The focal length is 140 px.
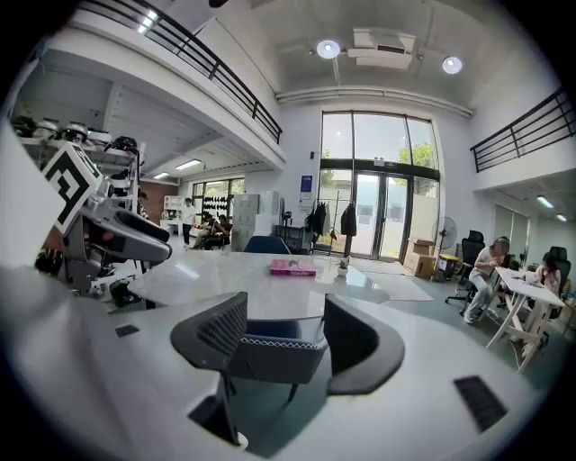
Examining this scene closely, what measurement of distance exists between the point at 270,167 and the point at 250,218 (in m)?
1.70

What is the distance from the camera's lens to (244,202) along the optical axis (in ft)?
13.14

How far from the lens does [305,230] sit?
3665mm

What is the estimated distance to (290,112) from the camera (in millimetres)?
3738

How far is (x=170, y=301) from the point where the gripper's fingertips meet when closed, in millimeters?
515

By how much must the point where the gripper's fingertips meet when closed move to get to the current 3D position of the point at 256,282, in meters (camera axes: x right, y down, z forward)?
(-0.134, 0.193, 0.487)

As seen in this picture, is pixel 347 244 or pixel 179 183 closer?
pixel 347 244

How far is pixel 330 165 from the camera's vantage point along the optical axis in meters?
3.60

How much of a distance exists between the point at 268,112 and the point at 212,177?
3441 millimetres

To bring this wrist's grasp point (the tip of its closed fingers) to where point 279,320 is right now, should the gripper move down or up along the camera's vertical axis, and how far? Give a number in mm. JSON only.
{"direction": "down", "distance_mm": 236}

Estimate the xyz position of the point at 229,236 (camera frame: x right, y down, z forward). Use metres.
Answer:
(-1.838, 0.239, 4.141)

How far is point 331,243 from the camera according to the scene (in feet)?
10.96

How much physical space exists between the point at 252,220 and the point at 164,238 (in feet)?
12.53

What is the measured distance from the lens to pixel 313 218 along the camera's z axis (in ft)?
11.32

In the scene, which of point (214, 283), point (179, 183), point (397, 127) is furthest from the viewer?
point (179, 183)

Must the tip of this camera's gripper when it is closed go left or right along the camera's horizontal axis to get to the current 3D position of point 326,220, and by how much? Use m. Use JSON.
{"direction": "right", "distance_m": 0.954}

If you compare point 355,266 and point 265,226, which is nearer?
point 355,266

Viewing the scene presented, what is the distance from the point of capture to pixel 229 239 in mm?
3971

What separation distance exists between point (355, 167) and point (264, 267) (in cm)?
381.7

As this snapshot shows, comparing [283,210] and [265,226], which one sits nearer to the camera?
[283,210]

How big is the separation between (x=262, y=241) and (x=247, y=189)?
3.69 m

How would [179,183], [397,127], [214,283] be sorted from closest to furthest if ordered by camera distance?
[214,283]
[397,127]
[179,183]

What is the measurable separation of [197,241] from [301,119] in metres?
5.20

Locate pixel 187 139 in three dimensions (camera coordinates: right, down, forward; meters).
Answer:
(-2.271, -2.041, 2.347)

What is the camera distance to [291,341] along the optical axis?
0.688 feet

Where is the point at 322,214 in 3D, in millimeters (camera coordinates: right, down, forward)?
(858, -346, 3267)

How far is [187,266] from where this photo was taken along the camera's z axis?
66.1 cm
